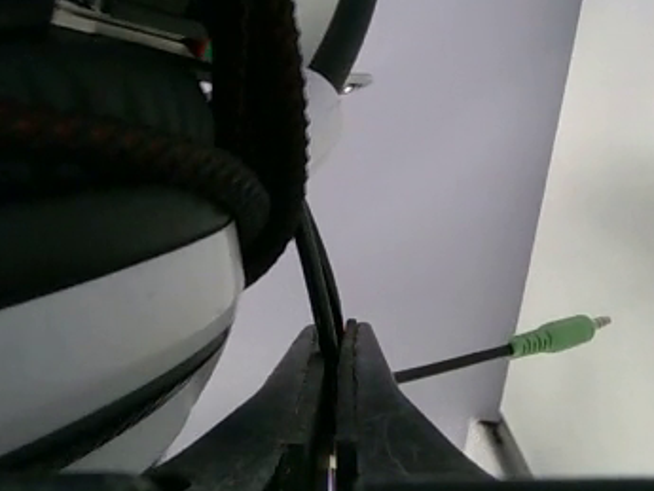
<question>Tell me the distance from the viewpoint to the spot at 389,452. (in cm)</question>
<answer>8.4 cm</answer>
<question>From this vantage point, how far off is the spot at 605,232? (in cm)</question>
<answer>41.7 cm</answer>
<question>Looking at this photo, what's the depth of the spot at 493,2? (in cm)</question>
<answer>63.8 cm</answer>
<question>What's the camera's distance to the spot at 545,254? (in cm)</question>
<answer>52.5 cm</answer>
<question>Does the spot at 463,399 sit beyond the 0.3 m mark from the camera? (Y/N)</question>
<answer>Y</answer>
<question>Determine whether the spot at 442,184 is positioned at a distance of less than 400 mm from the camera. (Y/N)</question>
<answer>N</answer>
